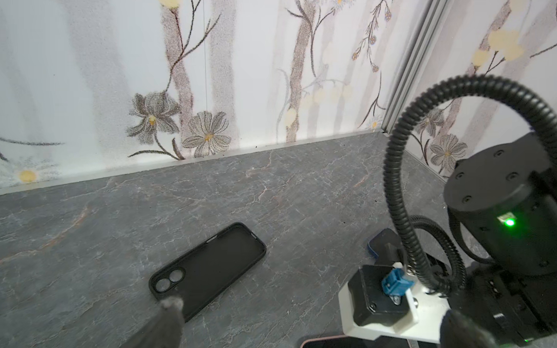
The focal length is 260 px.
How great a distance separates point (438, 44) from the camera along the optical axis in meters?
0.675

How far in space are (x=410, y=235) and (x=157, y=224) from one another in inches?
15.15

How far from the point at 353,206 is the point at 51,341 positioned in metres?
0.456

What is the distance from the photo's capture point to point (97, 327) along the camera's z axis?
0.316 m

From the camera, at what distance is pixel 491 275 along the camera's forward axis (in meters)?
0.186

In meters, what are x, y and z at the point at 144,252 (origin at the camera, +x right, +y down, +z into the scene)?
(-0.185, 0.102, 0.390)

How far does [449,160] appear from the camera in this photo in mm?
707

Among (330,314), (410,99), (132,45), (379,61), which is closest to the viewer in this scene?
(330,314)

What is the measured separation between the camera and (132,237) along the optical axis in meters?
0.405

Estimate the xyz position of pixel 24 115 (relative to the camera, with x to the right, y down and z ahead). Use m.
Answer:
(-0.370, -0.081, 0.432)

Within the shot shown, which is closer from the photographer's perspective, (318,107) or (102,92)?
(102,92)

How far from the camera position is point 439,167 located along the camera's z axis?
0.737 metres

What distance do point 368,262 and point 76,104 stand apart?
20.77 inches

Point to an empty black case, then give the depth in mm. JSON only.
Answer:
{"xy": [208, 265], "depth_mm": 381}

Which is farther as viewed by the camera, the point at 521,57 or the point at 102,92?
the point at 521,57

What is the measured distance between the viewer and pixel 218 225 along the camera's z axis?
1.441ft

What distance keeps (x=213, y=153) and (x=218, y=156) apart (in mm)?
18

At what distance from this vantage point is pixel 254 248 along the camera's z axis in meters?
0.411
